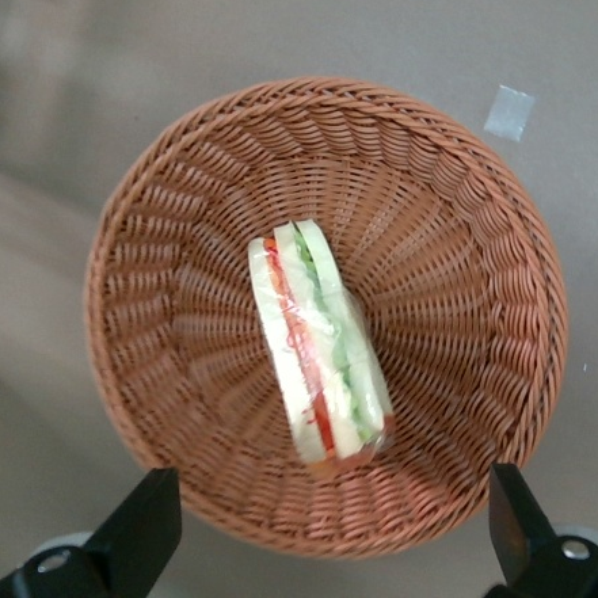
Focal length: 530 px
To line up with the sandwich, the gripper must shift left.
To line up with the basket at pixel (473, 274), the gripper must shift right.
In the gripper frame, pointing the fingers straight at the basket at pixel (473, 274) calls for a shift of 0.081 metres right and 0.026 metres up.
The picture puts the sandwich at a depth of 0.271 metres.
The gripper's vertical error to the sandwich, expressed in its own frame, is 0.001 metres up.
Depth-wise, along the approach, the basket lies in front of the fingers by 0.187 metres.
